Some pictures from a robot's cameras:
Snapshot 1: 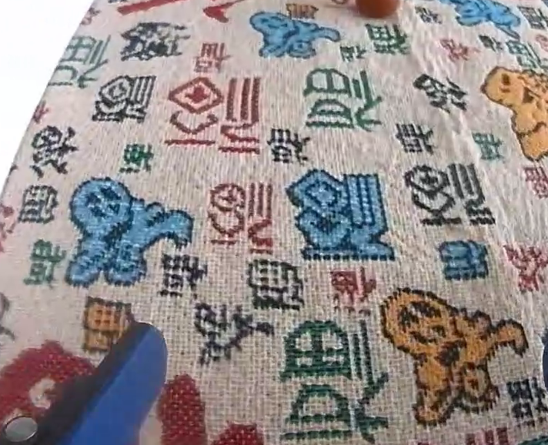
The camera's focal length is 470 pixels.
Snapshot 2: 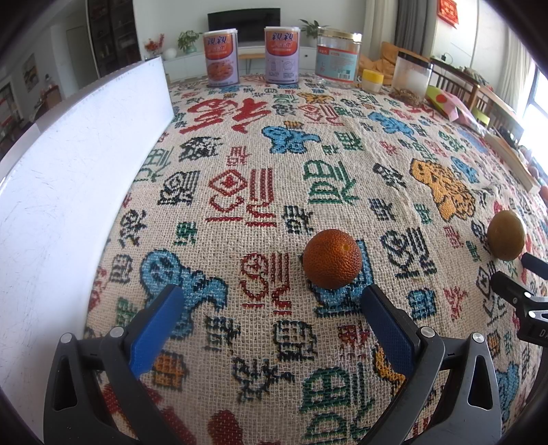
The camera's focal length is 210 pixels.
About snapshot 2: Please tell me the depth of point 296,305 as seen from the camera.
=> Around 0.108 metres.
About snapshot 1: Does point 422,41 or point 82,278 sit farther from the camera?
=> Point 422,41 lies farther out.
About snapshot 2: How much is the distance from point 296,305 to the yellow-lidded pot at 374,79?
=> Just about 0.447 metres.
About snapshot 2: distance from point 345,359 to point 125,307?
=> Somewhere around 0.132 metres.
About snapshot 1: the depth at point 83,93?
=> The camera is 0.260 metres from point 83,93.
